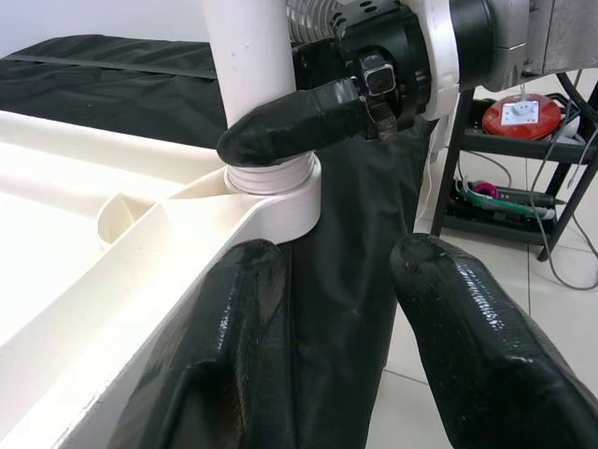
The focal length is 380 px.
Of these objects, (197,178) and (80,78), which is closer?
(197,178)

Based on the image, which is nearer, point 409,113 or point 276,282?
point 276,282

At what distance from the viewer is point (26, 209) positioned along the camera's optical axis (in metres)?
0.248

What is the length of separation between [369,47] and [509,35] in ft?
0.183

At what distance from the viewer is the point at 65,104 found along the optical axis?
15.36 inches

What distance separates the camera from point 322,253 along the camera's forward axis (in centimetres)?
22.7

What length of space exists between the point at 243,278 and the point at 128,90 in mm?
398

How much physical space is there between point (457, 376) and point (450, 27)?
140mm

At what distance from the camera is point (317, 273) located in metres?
0.217

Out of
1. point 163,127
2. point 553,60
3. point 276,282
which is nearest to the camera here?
point 276,282

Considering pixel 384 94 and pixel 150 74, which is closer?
pixel 384 94

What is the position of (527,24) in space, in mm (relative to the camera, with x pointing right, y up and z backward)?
(90, 77, -149)

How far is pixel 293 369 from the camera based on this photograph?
17.8 cm

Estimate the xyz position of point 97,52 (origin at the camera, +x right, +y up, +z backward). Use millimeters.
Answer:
(-268, 222, -502)

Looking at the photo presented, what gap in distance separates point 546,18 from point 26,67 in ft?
1.808

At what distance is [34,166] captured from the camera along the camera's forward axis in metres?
0.260

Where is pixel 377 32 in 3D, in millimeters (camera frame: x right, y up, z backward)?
(32, 77, -156)

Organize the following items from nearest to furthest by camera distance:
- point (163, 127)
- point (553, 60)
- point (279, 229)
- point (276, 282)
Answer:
1. point (276, 282)
2. point (553, 60)
3. point (279, 229)
4. point (163, 127)

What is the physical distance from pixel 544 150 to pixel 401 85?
90.5 cm

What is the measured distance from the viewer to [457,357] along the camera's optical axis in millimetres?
66

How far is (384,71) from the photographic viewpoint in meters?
0.155

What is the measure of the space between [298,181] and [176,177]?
0.268 feet

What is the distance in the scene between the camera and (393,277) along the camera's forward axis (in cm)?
9.3
